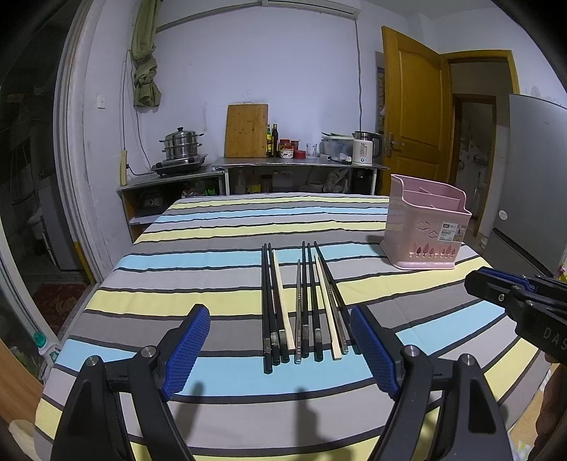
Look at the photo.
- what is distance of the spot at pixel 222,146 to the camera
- 1.55 meters
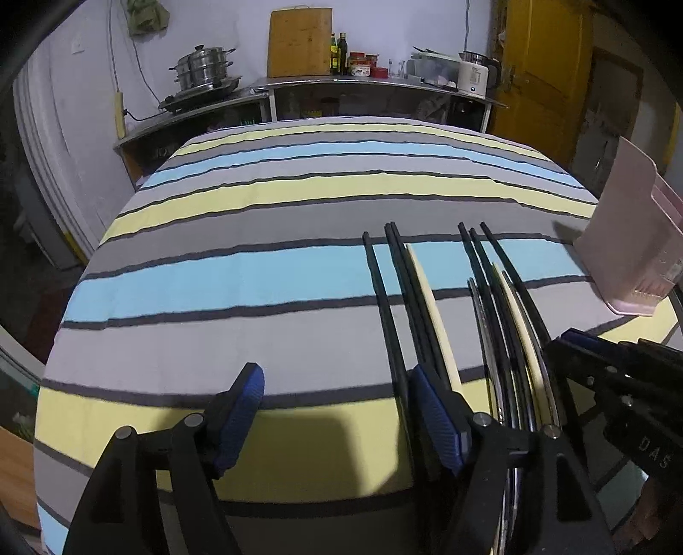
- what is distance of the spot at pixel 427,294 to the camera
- 0.15 meters
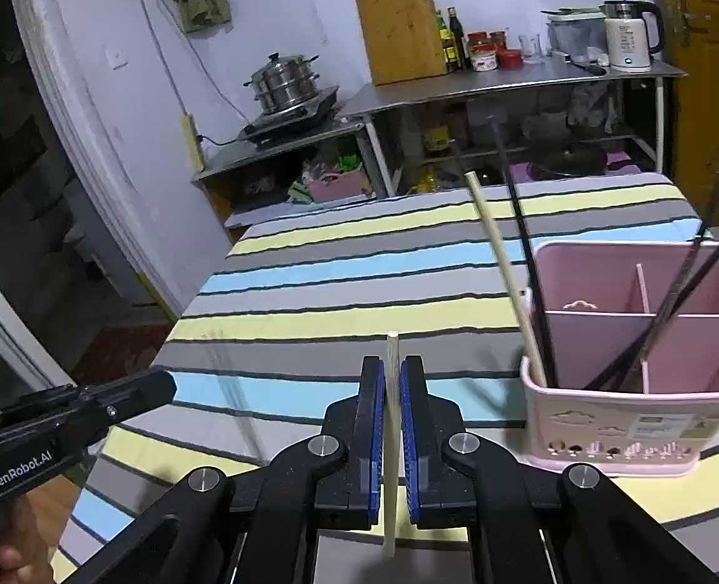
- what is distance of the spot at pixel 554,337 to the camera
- 0.21 meters
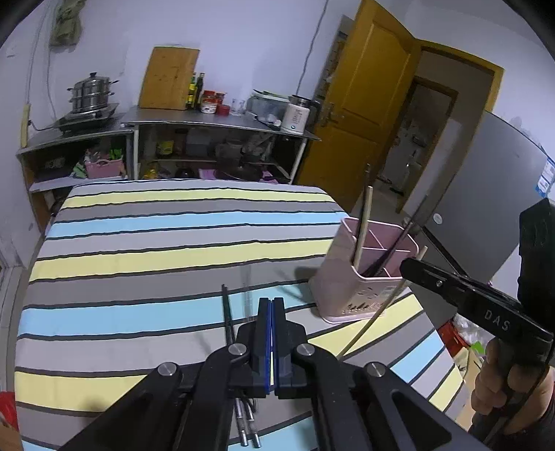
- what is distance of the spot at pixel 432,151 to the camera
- 2.37 meters
